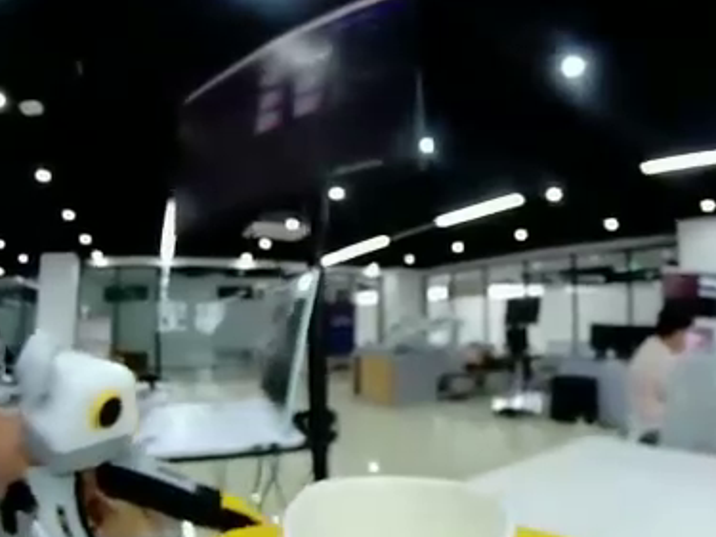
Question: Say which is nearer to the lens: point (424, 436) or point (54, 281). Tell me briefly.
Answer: The closer one is point (424, 436).

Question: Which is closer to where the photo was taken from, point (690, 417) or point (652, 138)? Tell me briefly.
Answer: point (690, 417)

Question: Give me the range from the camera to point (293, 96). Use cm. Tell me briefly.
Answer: Estimated at 66 centimeters.

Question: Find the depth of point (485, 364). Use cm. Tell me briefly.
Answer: 531 centimeters, roughly.

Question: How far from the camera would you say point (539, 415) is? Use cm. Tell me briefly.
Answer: Roughly 425 centimeters from the viewpoint.

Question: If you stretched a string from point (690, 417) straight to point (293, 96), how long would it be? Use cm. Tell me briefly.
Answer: It comes to 118 centimeters.

